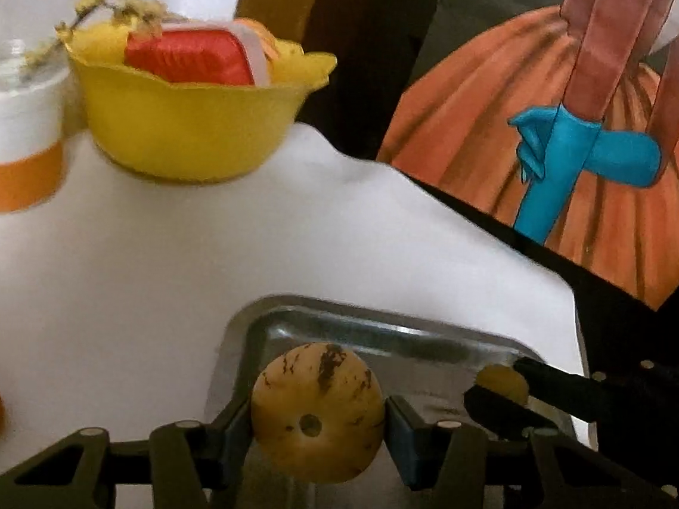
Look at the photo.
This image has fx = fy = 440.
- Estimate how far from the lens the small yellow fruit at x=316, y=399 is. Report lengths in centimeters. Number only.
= 13.2
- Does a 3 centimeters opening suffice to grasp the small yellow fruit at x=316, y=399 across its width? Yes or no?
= No.
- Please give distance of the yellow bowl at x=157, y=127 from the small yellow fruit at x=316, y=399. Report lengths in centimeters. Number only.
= 21.9
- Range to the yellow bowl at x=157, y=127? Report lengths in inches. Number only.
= 10.3
